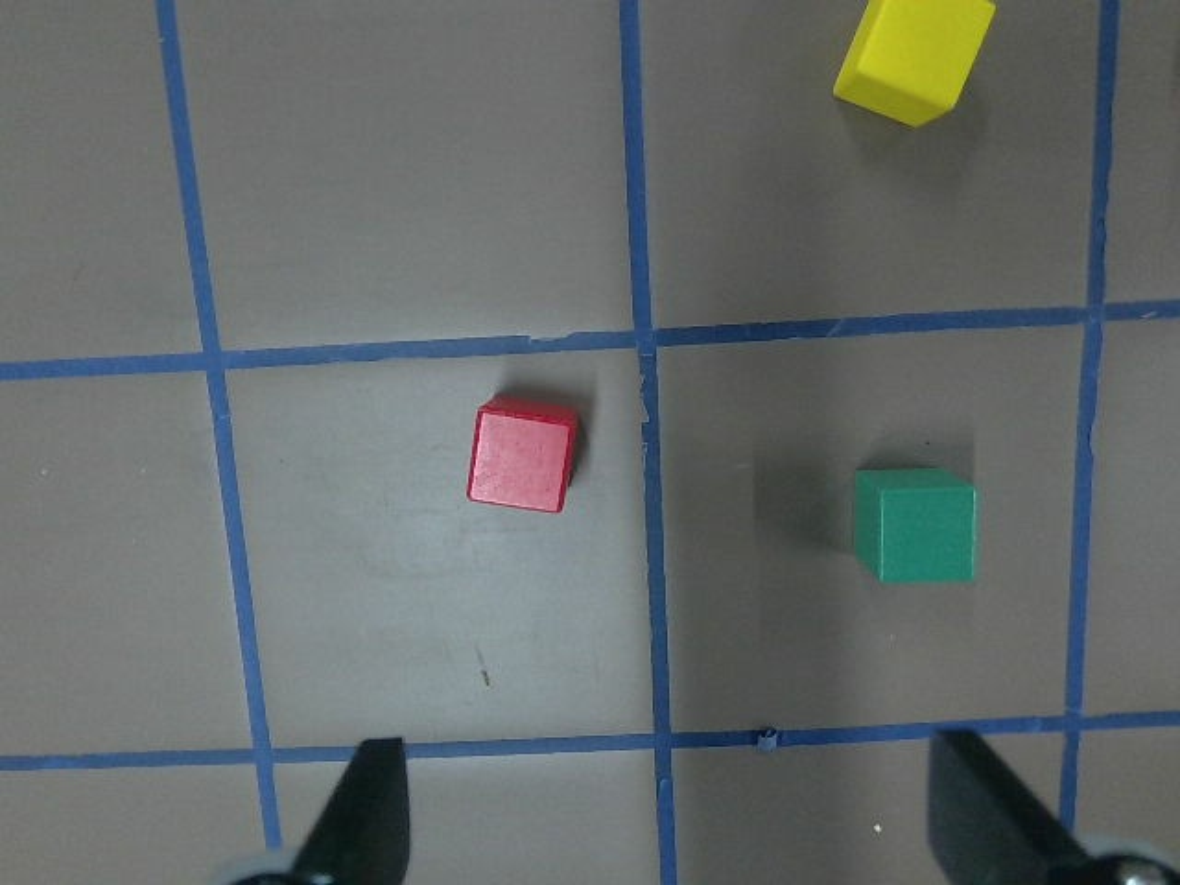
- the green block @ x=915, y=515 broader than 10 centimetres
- No.
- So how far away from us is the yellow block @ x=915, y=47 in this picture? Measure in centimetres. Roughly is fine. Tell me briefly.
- The yellow block @ x=915, y=47 has a depth from the camera of 39 centimetres.
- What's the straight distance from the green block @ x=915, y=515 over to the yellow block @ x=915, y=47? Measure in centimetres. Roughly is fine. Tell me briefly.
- Straight-line distance, the green block @ x=915, y=515 to the yellow block @ x=915, y=47: 22 centimetres.
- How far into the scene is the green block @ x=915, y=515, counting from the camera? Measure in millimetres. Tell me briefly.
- From where the picture was taken, the green block @ x=915, y=515 is about 425 millimetres away.
